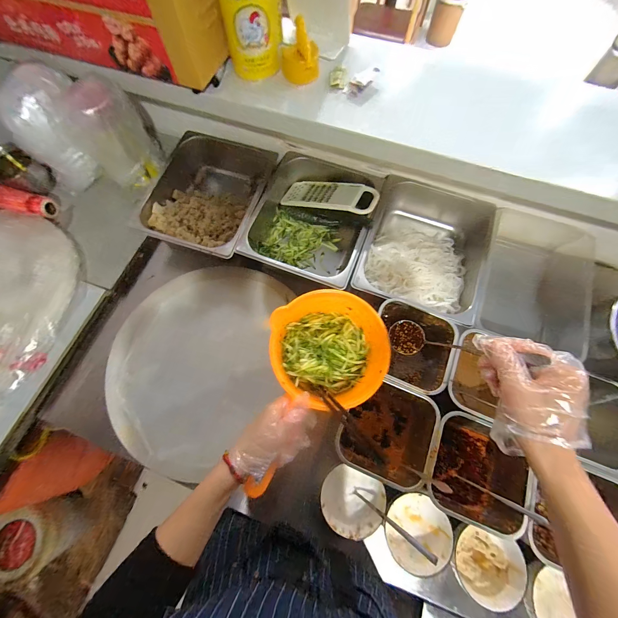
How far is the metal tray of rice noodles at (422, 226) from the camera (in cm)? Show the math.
Edges: (368, 230), (483, 262)
Actual size ≈ 28.7 cm
Apparent size = √((483 - 368)² + (262 - 230)²) = 119 px
Focal length ≈ 280 px
Distance from the camera = focal length · actual size / apparent size = 280 · 28.7 / 119 = 67.5 cm
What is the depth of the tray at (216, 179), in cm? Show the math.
Edges: (230, 140), (179, 245)
Actual size ≈ 30.4 cm
Apparent size = √((230 - 179)² + (245 - 140)²) = 117 px
Distance from the camera = focal length · actual size / apparent size = 280 · 30.4 / 117 = 72.8 cm
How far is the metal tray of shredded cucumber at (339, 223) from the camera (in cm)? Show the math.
Edges: (331, 162), (291, 274)
Actual size ≈ 29.9 cm
Apparent size = √((331 - 291)² + (274 - 162)²) = 119 px
Distance from the camera = focal length · actual size / apparent size = 280 · 29.9 / 119 = 70.4 cm
